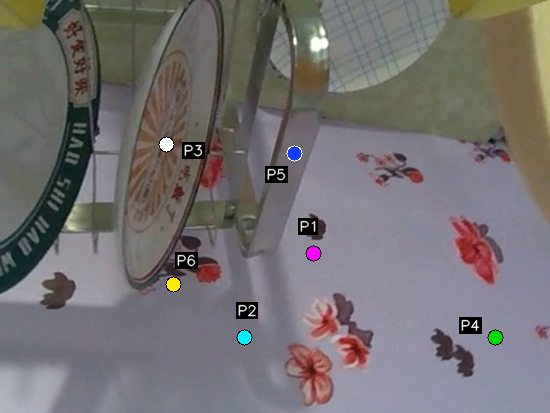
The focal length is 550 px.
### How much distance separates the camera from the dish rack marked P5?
32.1 centimeters

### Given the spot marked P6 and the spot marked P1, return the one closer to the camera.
the spot marked P6

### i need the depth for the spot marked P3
35.0 centimeters

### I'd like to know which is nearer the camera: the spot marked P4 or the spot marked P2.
the spot marked P2

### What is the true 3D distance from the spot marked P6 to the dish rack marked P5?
32.5 centimeters

